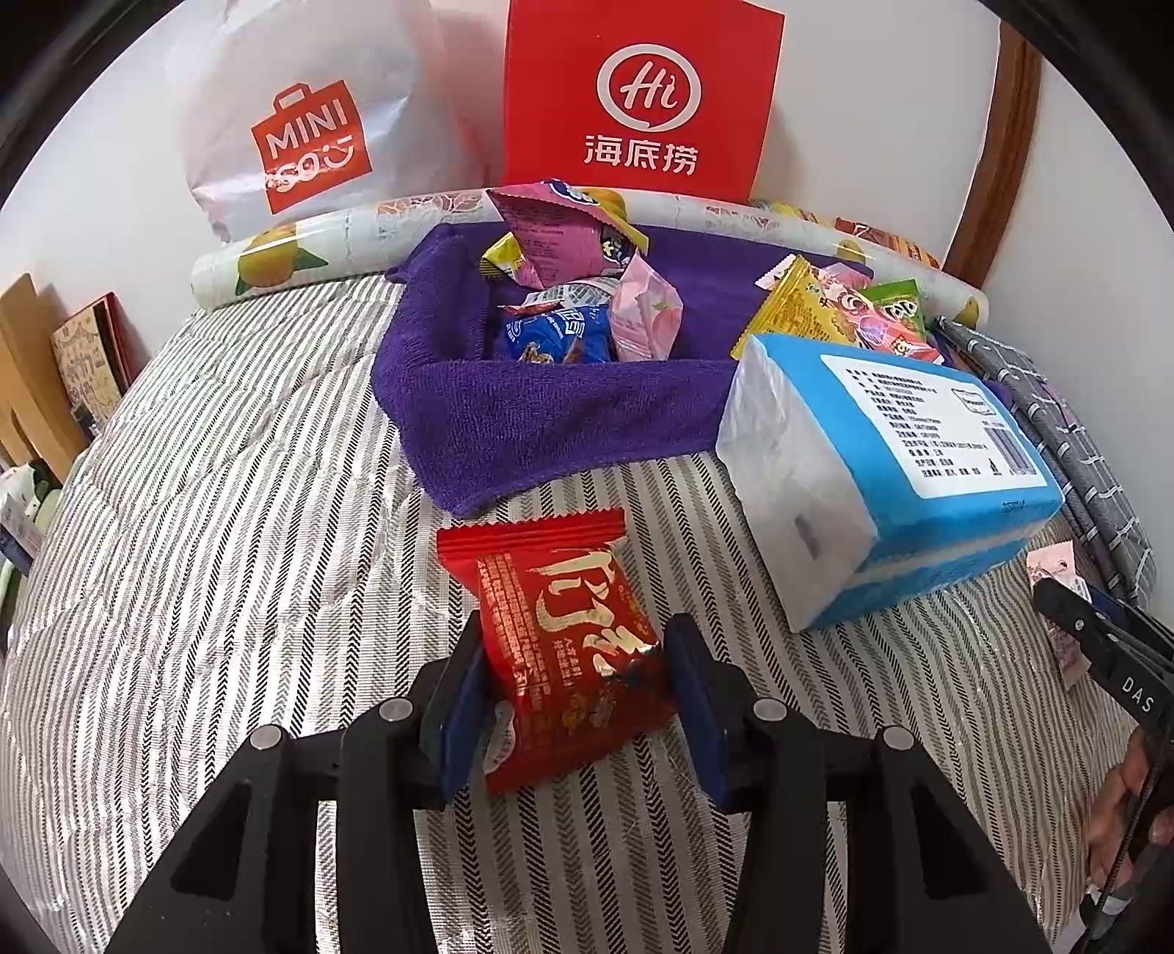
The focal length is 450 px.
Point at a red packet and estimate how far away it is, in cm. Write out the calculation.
Position in the image: (572, 647)
Edge pixels: (487, 658), (649, 623)
Span in the image = √((649 − 487)² + (658 − 623)²) = 166 px
Actual span ≈ 3.9 cm
Distance from the camera = focal length × actual span / span in the image = 450 × 3.9 / 166 = 10.6 cm
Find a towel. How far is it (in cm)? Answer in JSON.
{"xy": [486, 425], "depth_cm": 14.1}
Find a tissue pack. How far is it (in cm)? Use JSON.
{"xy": [882, 478], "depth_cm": 9.9}
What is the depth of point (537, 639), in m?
0.097
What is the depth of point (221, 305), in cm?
25.5
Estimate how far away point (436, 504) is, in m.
0.153
